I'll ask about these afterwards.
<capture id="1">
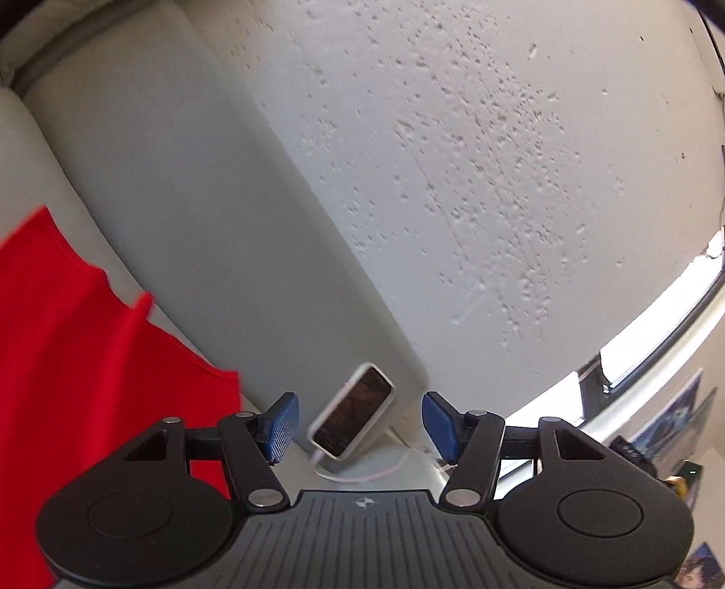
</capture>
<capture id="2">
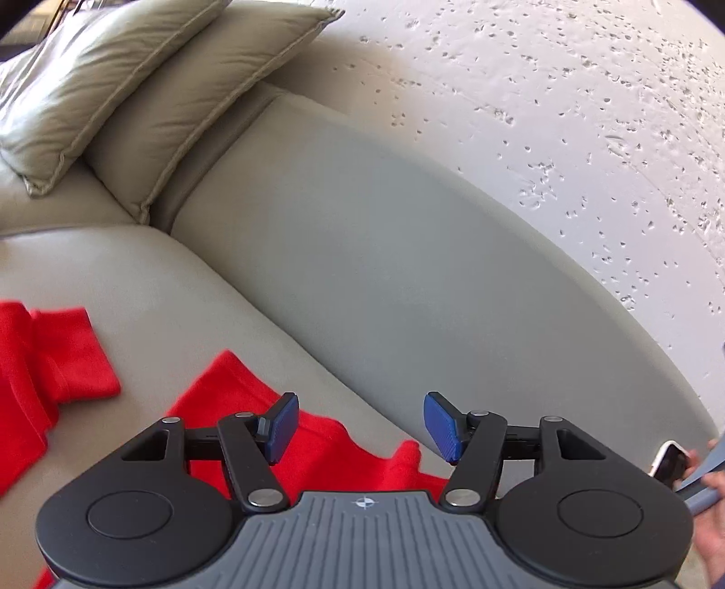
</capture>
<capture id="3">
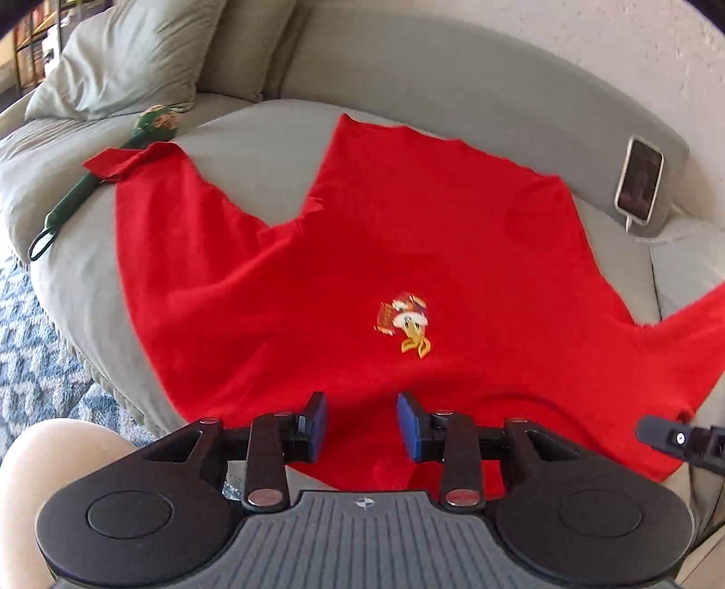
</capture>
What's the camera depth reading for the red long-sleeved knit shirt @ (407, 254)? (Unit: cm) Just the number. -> 29.4
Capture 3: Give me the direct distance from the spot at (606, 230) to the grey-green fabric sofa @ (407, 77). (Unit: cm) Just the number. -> 46.8
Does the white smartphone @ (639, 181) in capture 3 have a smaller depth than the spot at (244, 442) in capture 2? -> no
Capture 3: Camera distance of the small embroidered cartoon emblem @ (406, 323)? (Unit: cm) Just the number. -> 23.1
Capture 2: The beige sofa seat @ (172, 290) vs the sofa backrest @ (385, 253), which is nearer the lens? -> beige sofa seat
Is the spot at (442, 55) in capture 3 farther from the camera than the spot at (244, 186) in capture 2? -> yes
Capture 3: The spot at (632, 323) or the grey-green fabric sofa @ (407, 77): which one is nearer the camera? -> spot at (632, 323)
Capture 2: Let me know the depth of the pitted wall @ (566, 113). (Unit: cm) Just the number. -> 36.3
